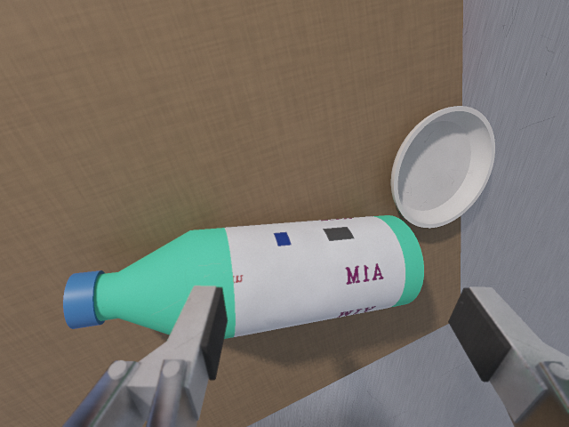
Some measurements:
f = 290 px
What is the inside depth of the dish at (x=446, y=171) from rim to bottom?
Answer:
Approximately 1.2cm
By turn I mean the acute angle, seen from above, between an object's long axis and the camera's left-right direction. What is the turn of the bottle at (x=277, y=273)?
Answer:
Approximately 3°
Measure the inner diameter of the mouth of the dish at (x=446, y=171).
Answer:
Approximately 9.2cm
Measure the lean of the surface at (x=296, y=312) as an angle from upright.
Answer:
Approximately 80°
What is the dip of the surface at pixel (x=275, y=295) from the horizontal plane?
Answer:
Approximately 14°
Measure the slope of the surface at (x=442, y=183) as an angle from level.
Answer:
Approximately 0°
